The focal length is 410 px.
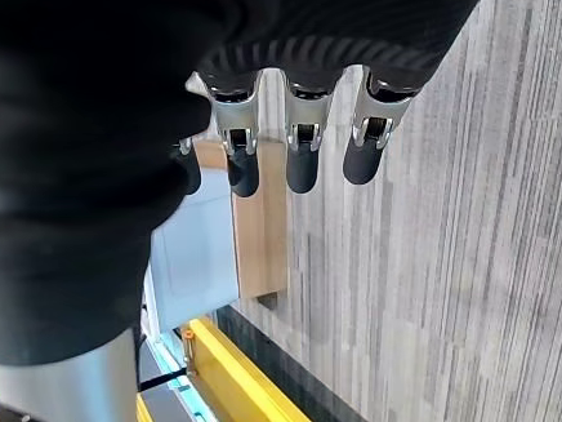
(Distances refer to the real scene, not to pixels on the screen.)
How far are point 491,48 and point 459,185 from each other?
0.664 ft

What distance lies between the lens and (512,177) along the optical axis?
0.610 metres

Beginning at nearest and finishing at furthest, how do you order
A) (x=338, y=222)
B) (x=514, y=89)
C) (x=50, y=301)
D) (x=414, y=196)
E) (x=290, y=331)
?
(x=50, y=301), (x=514, y=89), (x=414, y=196), (x=338, y=222), (x=290, y=331)

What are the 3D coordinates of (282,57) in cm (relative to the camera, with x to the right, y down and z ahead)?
(0.0, -2.9, 8.2)

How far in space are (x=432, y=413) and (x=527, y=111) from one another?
0.600 meters

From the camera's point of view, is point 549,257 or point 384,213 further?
point 384,213

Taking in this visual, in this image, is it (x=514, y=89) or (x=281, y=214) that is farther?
(x=281, y=214)

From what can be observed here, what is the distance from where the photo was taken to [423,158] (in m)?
0.723

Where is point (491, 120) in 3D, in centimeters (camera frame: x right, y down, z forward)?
(31.1, -13.1, 61.6)

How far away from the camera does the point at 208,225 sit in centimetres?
101.9

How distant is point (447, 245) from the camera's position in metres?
0.717

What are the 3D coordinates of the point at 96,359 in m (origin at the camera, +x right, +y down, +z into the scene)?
(-0.029, 0.024, 0.063)

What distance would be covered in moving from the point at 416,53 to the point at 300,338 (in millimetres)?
1178

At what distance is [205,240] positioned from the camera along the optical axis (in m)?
1.024

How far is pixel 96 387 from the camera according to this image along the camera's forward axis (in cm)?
6.4

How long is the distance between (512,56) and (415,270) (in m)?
0.388

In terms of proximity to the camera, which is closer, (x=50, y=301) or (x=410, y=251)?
(x=50, y=301)

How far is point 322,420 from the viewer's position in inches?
45.95

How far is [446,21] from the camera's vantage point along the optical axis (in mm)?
79

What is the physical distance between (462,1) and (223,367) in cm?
138.6

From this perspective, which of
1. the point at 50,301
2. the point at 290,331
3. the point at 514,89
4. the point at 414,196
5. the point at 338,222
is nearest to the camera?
the point at 50,301

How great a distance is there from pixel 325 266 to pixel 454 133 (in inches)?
18.36

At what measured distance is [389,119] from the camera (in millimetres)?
142
